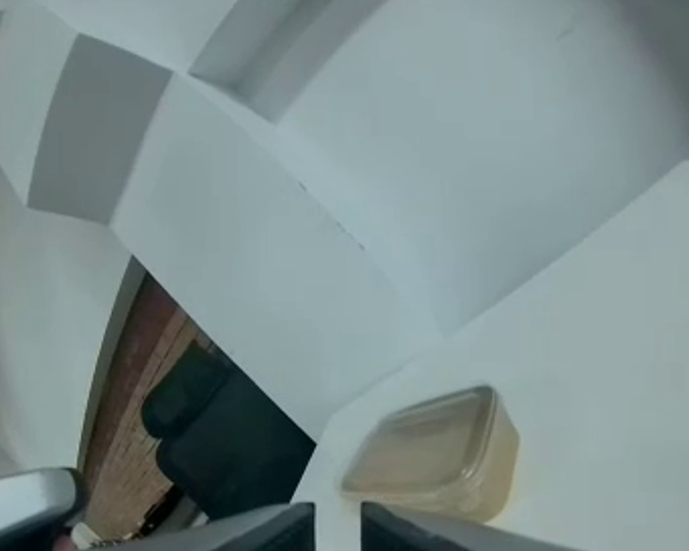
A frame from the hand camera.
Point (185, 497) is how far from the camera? It's roughly 112.6 centimetres from the lens.
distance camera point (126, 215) 64.3 centimetres or so.
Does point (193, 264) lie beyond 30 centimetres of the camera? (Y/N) Y
